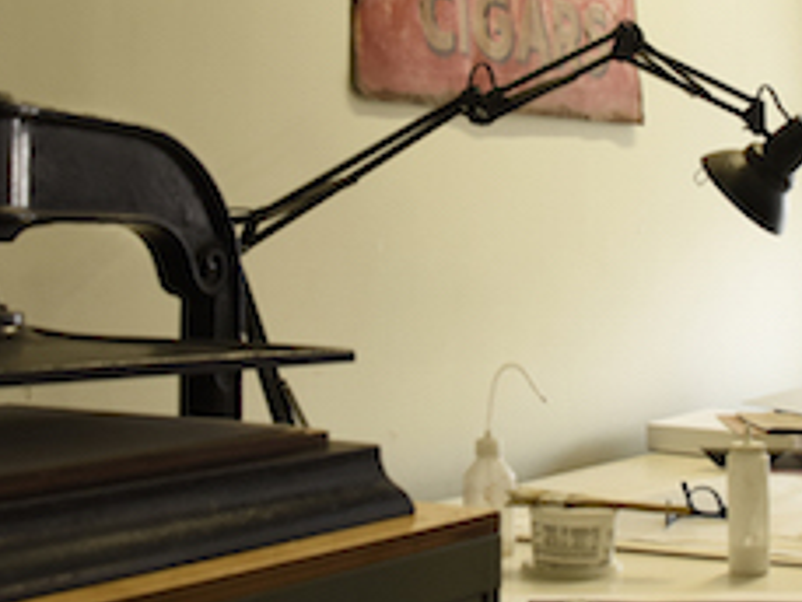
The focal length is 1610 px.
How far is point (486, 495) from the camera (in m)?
2.10
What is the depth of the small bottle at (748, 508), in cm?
184.3
